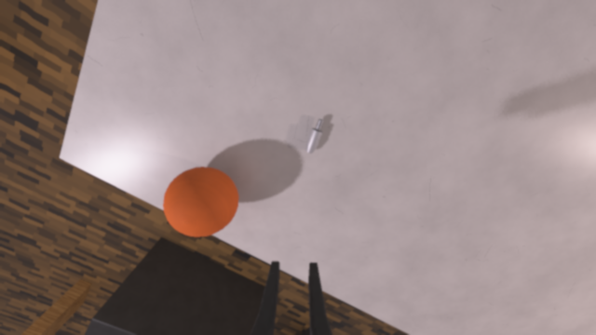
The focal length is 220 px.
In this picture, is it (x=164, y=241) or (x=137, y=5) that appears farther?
(x=164, y=241)

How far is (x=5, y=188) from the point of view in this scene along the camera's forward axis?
126.0 centimetres

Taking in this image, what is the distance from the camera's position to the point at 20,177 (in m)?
1.228

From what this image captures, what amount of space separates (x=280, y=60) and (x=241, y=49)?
0.035m

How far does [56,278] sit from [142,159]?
220.3cm

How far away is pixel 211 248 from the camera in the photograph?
141.5 centimetres

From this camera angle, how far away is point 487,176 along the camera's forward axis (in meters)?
0.232

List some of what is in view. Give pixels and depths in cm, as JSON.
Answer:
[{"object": "plug", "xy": [315, 137], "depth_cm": 20.8}, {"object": "ball", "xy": [200, 201], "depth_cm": 18.2}]

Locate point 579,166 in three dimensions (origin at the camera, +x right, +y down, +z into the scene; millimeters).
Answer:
(290, -1, 225)

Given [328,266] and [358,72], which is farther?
[328,266]

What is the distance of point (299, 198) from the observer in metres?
0.248

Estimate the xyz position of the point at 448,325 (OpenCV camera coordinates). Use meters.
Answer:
(0.231, 0.242, 0.335)

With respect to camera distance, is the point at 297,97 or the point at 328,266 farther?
the point at 328,266

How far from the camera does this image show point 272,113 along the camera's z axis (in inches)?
8.28

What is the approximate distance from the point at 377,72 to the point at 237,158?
158 millimetres

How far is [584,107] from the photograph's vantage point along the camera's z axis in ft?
0.662

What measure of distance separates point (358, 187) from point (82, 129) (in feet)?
0.959

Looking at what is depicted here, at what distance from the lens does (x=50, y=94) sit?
103.9cm
